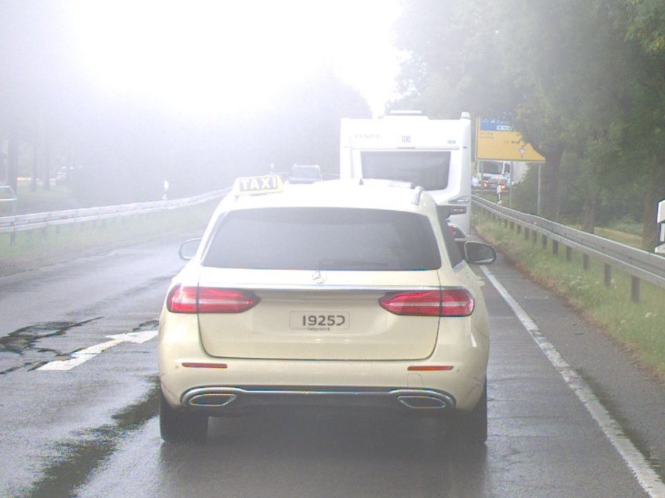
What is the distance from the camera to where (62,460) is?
12519 millimetres

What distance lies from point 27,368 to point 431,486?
23.7ft

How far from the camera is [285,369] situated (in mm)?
12182

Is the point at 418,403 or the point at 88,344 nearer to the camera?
the point at 418,403

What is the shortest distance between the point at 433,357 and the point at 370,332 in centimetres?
35

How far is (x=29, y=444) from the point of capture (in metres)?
13.6

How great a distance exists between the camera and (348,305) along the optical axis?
40.0ft

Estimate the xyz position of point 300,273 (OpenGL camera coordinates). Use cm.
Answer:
(-16, -12, -1214)

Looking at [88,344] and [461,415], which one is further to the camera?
[88,344]

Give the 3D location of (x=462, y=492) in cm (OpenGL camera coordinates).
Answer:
(66, -122, -1187)

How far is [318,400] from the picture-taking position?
1207 cm

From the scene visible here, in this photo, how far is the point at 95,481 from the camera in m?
11.9

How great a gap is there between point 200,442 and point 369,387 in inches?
49.5

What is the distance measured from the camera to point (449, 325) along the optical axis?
12.2 meters

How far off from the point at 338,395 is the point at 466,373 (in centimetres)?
67

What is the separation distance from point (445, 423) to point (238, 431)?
112cm

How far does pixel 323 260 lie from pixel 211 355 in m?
0.76

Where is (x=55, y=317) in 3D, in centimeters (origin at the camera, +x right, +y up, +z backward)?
(-292, -72, -2494)

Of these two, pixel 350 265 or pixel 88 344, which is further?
pixel 88 344

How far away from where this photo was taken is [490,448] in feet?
42.4

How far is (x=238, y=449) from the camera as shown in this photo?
12.6m
